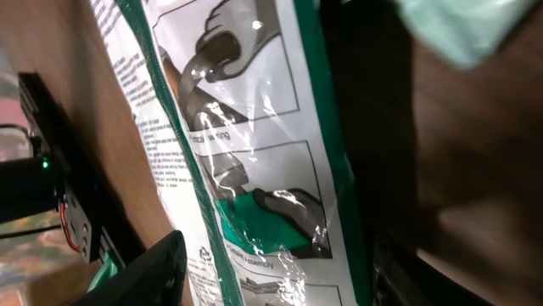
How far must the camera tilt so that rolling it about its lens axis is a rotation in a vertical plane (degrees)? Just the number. 49
